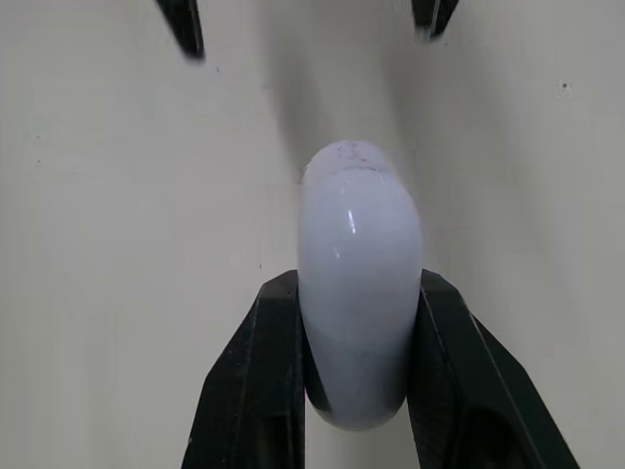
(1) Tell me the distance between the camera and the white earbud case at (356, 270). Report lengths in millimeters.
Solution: 64
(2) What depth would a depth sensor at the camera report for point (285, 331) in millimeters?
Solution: 66
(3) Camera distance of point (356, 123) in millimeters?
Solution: 175
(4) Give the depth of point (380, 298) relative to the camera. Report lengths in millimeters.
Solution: 65
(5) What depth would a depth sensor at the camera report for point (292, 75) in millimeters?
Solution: 177
